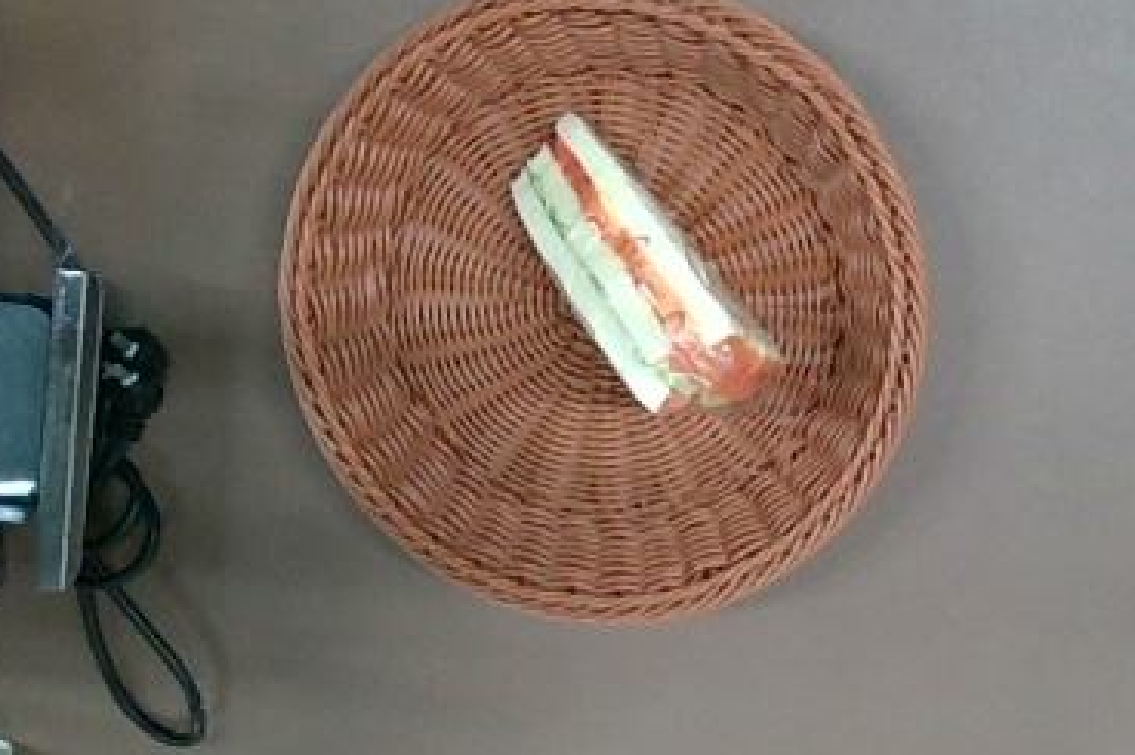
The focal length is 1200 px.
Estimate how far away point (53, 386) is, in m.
0.538
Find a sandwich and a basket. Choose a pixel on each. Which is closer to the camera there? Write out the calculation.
Sandwich: pixel (639, 269), depth ≈ 48.1 cm
Basket: pixel (411, 408), depth ≈ 58.9 cm
Depths: 48.1 < 58.9
Closer: sandwich
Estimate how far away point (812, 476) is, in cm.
57.3
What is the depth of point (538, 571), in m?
0.583
